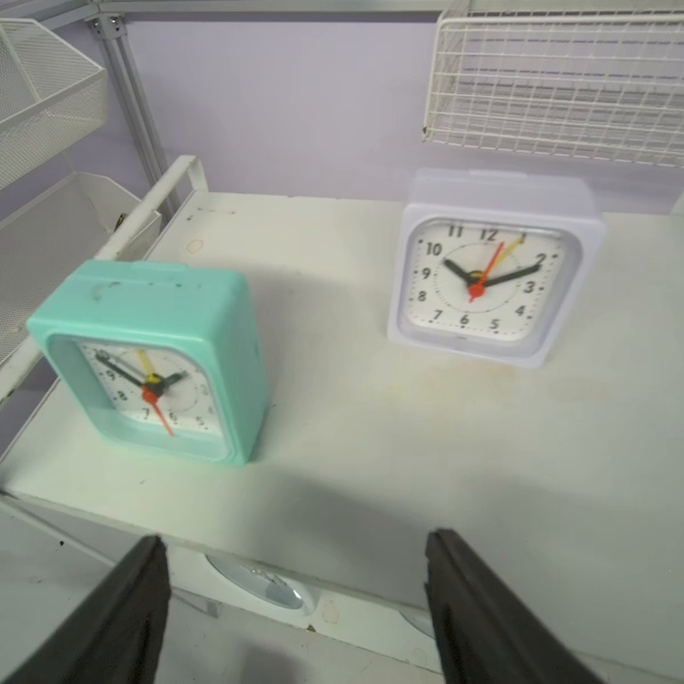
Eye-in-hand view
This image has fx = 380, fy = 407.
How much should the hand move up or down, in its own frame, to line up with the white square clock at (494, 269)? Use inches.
up by 1.8

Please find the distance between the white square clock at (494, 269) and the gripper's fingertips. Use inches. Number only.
4.3

